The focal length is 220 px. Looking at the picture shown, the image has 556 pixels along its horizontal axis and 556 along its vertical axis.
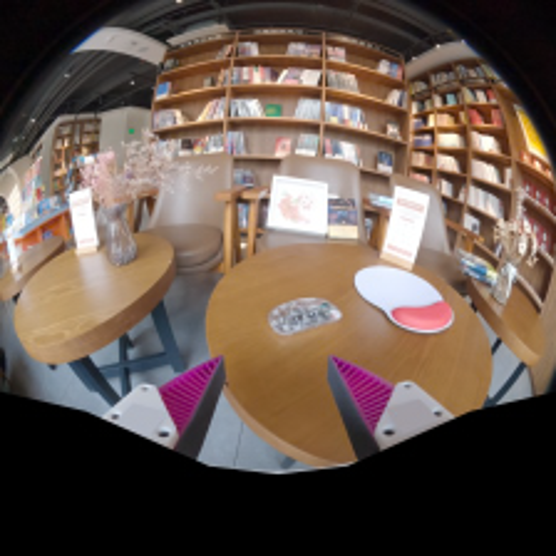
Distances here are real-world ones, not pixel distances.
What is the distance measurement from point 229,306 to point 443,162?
3357 millimetres

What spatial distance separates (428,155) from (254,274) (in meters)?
3.788

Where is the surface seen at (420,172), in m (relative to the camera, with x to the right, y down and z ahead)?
(2.542, -1.865, 2.901)

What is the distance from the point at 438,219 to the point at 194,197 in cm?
149.6

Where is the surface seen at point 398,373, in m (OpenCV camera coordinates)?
(0.166, 0.134, 0.245)

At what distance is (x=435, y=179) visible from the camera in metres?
2.344

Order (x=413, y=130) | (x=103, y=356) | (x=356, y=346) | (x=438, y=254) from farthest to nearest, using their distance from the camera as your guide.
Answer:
(x=413, y=130) > (x=438, y=254) > (x=103, y=356) > (x=356, y=346)

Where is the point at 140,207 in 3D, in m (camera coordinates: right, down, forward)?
(-0.891, -0.451, 1.142)

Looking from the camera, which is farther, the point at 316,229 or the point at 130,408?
the point at 316,229

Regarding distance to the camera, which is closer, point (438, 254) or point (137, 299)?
point (137, 299)

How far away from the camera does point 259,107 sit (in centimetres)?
154.9

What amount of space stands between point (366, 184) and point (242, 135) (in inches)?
54.86

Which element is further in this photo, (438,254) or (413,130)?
(413,130)

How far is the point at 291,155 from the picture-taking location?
109.3cm

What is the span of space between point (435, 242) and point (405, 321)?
1.126 m

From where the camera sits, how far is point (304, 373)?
0.251m

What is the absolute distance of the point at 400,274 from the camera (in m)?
0.508

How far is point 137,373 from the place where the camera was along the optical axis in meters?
0.691

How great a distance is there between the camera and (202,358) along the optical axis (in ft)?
2.854

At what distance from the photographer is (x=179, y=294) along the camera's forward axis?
1.300m

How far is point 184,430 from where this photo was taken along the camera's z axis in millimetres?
67

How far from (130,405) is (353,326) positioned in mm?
327

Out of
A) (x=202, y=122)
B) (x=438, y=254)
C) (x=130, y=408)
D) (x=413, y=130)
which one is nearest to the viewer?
(x=130, y=408)
